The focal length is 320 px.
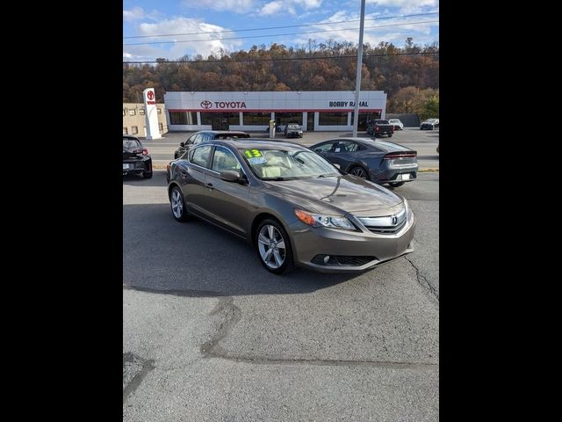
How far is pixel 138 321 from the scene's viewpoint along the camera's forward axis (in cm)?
298

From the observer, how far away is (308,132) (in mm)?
46938

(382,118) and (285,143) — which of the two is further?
(382,118)

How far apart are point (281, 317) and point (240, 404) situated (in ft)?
3.39

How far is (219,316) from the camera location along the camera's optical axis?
3049 millimetres

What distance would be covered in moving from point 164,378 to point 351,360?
1371 mm

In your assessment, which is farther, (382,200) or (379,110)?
(379,110)

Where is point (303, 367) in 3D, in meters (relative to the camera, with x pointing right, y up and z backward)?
(0.16, -1.15, -2.37)

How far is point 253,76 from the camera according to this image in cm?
7231

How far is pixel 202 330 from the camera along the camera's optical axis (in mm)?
2838

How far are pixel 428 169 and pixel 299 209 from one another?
12.4 meters

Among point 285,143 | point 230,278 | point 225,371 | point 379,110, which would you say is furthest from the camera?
point 379,110

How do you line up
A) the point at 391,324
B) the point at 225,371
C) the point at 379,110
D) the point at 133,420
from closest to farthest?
the point at 133,420, the point at 225,371, the point at 391,324, the point at 379,110

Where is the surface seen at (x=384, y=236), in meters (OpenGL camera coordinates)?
(1.10, -0.28, -3.46)

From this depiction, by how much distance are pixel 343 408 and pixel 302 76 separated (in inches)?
3061

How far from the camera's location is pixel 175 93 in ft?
155

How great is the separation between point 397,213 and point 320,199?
0.90 m

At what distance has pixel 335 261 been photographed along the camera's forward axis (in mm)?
3424

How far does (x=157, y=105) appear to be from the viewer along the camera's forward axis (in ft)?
153

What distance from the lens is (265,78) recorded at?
73.1m

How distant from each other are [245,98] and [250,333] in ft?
158

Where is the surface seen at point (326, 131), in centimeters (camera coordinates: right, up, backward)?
(664, 1167, -4750)

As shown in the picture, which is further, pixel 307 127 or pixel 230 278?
pixel 307 127
